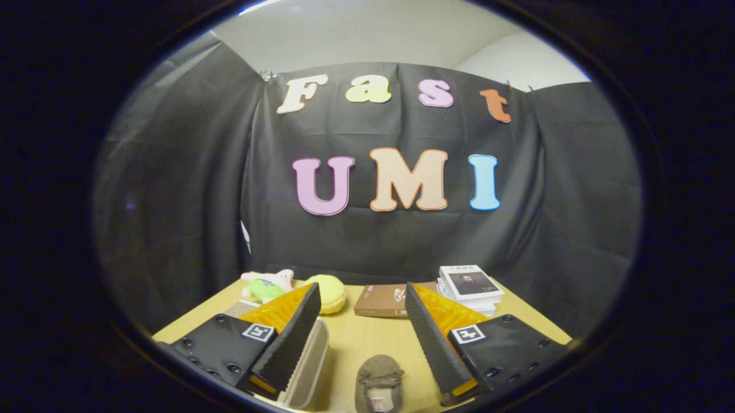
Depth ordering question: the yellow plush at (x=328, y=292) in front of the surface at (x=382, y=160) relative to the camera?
Yes.

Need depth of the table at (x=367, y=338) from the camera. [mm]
Close to 391 mm.

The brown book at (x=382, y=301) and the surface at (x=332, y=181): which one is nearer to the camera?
The brown book at (x=382, y=301), by the look of it.

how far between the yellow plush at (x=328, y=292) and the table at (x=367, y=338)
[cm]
I'd say 19.4 cm.

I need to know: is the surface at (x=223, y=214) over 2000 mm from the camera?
No.

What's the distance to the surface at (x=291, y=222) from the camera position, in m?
0.902 m, roughly.

